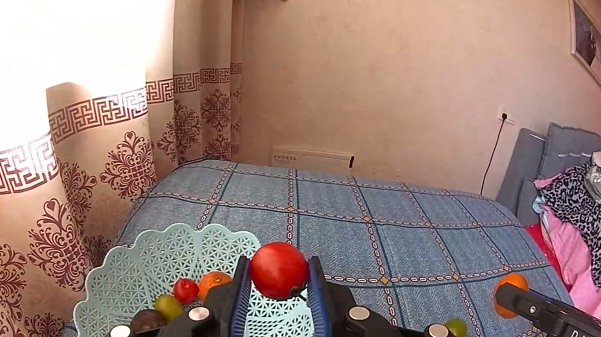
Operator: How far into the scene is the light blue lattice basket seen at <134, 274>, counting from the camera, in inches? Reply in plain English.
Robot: The light blue lattice basket seen at <134, 274> appears at a camera distance of 9.8 in.
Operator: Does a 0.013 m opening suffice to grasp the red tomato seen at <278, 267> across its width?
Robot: nope
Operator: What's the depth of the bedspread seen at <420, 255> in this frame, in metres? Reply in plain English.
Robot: The bedspread seen at <420, 255> has a depth from the camera of 0.354 m.
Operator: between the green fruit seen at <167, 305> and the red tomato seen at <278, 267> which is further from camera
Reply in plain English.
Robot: Out of the green fruit seen at <167, 305> and the red tomato seen at <278, 267>, the one further from the camera is the green fruit.
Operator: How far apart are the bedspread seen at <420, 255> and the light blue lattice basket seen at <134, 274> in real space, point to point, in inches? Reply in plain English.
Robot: The segment joining the bedspread seen at <420, 255> and the light blue lattice basket seen at <134, 274> has a length of 15.4 in.
